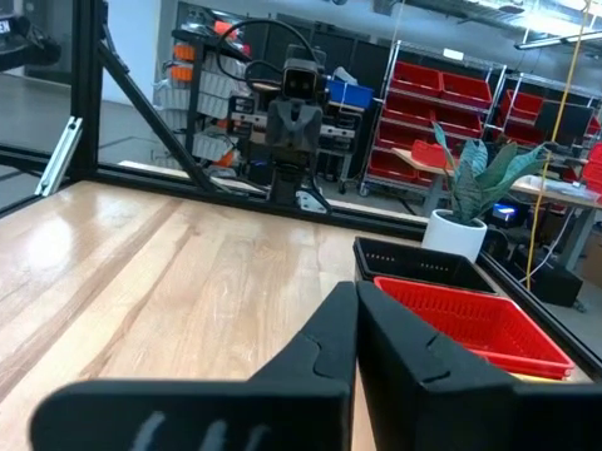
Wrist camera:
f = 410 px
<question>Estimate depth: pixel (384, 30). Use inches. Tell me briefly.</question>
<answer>167.1 inches.</answer>
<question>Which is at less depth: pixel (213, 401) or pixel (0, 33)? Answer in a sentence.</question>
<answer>That's pixel (213, 401).</answer>
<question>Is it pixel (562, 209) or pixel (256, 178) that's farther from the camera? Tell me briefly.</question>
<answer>Probably pixel (562, 209).</answer>
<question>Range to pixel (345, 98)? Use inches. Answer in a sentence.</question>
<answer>The depth is 157.5 inches.</answer>
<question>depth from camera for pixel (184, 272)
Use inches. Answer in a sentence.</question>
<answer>I'd estimate 19.1 inches.</answer>
